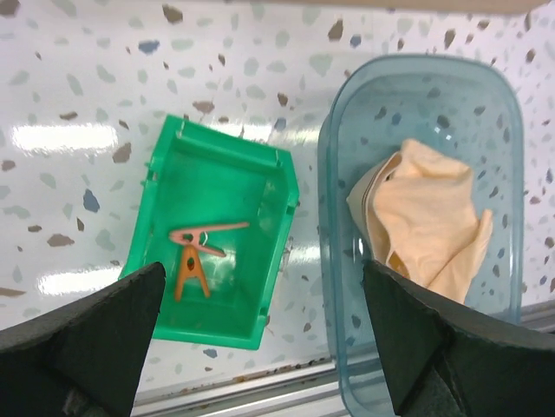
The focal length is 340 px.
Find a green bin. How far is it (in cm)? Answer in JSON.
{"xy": [217, 287], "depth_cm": 34.7}
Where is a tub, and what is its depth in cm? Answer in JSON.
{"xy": [334, 200], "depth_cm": 28.5}
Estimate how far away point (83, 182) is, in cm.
30.8
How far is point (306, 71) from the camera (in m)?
0.365
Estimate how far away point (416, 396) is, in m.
0.093
